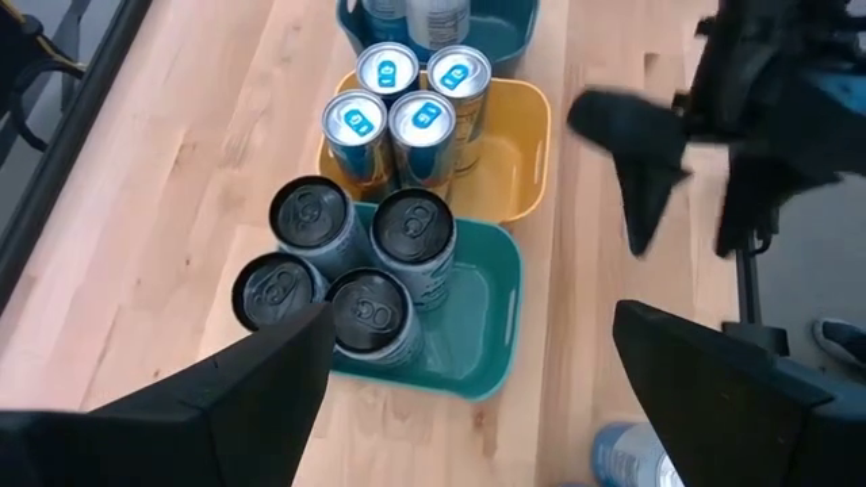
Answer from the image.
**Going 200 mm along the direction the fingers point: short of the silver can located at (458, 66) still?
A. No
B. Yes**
B

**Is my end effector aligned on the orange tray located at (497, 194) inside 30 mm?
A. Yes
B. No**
B

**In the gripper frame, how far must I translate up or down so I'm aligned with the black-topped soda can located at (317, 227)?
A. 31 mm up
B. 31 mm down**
B

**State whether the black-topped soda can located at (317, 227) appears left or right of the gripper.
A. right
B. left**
B

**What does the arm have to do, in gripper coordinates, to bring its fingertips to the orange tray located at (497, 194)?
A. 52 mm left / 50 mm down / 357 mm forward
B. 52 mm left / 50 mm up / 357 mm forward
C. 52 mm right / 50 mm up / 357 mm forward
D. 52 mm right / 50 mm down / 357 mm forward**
D

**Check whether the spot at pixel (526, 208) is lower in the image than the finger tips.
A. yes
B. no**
B

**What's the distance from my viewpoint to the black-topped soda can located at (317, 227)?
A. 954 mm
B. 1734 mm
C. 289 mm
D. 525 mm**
C

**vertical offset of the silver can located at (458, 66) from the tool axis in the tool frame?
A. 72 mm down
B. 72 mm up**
B

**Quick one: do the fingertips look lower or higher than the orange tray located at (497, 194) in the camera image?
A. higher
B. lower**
B

